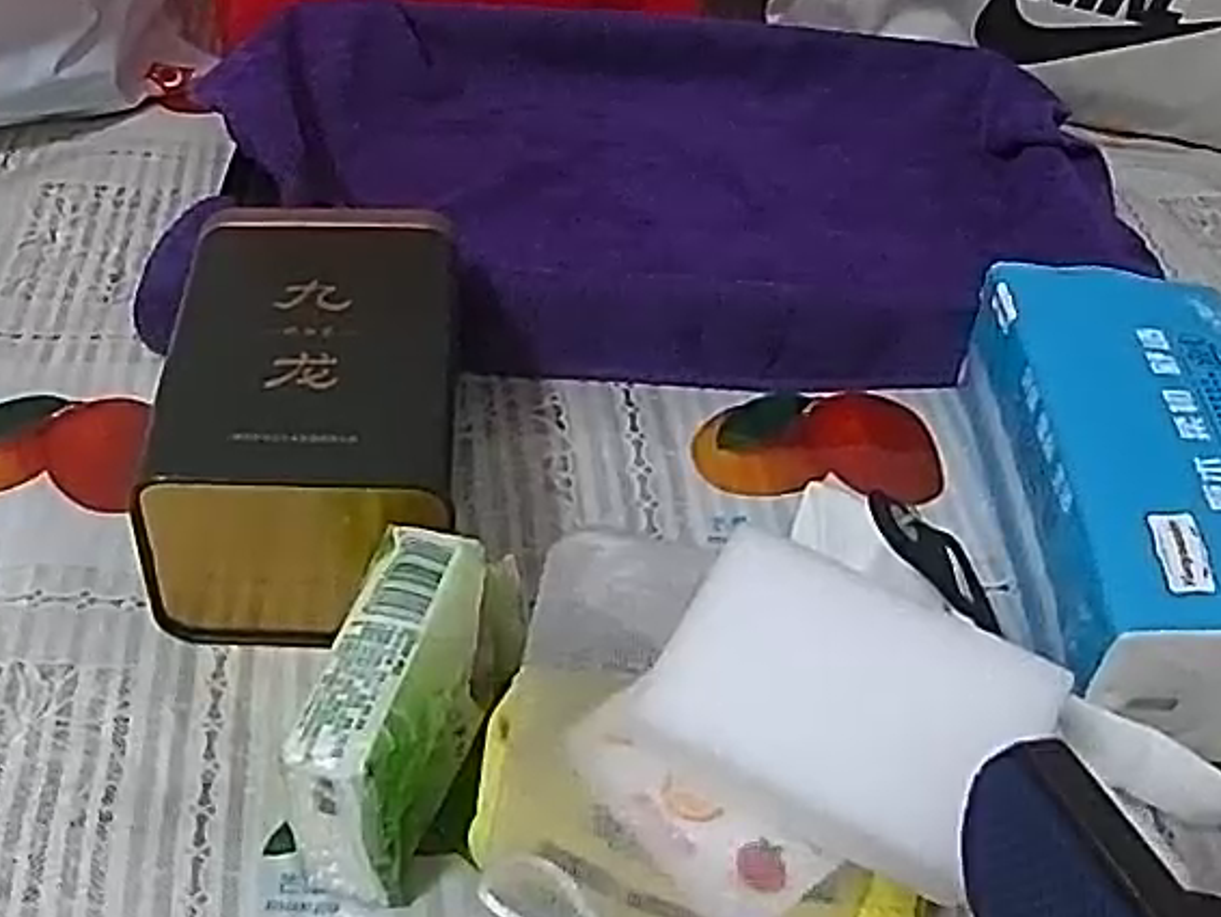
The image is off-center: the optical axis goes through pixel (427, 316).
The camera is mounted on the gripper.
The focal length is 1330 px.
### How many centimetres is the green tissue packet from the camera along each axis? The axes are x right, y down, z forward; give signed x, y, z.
(-0.4, 7.1, 27.1)

